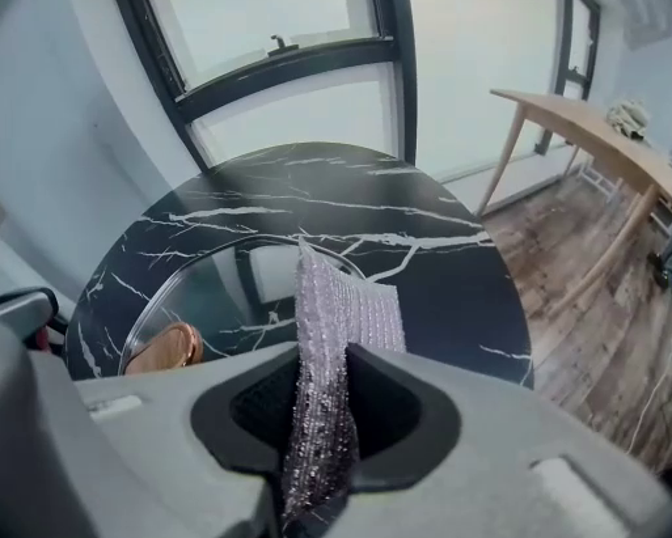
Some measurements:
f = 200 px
Operator: Work out how far the lid seen at [225, 289] is from the camera's viewpoint. [metres] Roughly is fine. Just the number.
Robot: 0.20
Operator: Camera-wise, point [432, 147] or point [480, 238], which is closer?
Robot: point [480, 238]
Operator: How far does the camera sit from point [417, 365] (metres)? Roughly is fine. Just the number.
Robot: 0.08
Operator: The lid seen at [225, 289] is how far from point [228, 132] (metres)? Roughly is fine. Just the number.
Robot: 0.78
Operator: What is the Euclidean distance between point [476, 351] and point [480, 238] (metres)? Roughly is fine. Just the number.
Robot: 0.11
Operator: What is the Euclidean distance between point [283, 390] and point [417, 365] (metres)? Roughly is fine. Just the number.
Robot: 0.06
Operator: Calculate the distance from point [169, 253] to point [432, 147]. [metres] Roughly is fine. Just the number.
Robot: 1.30
